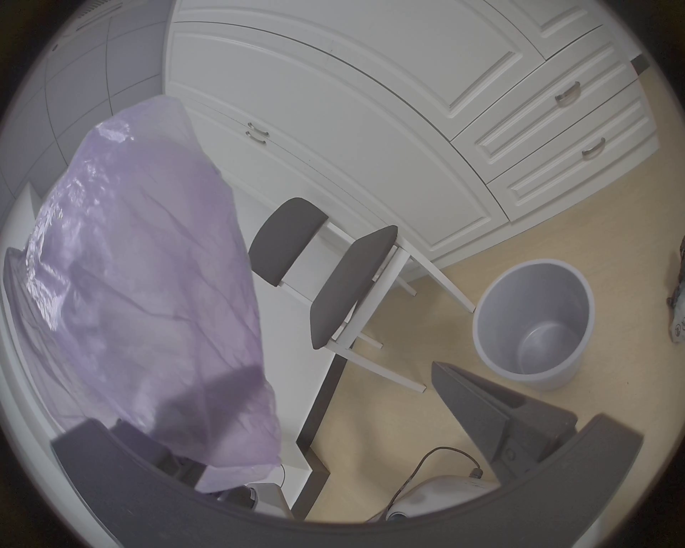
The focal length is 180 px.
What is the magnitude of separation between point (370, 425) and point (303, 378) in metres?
0.459

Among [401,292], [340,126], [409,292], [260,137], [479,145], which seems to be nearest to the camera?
[479,145]

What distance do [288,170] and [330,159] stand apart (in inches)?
8.54

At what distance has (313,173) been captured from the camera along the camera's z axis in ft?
2.310

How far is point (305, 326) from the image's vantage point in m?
1.047

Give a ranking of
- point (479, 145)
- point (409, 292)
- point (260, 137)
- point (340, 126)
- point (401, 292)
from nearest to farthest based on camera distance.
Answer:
point (479, 145)
point (340, 126)
point (260, 137)
point (409, 292)
point (401, 292)

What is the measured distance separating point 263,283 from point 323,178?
650 millimetres

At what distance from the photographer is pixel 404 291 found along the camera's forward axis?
1.041 m

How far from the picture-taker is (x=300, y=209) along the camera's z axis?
2.507 ft

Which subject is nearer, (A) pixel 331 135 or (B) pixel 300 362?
(A) pixel 331 135

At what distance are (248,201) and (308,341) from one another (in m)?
0.881

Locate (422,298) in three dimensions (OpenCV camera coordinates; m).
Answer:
(0.397, 0.118, 0.862)

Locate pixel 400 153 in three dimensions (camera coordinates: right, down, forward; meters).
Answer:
(0.190, -0.392, 0.521)

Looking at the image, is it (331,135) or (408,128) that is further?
(331,135)

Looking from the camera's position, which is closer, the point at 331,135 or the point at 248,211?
the point at 331,135

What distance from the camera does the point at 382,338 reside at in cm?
94.8

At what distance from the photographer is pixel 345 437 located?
681mm

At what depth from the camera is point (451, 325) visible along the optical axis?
0.628m

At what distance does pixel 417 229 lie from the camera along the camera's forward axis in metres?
0.733

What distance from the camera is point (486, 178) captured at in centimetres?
45.4

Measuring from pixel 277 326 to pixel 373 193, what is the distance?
81.9cm

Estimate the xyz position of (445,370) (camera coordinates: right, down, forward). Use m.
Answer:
(0.052, 0.049, 0.080)

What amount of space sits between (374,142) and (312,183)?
1.078 ft
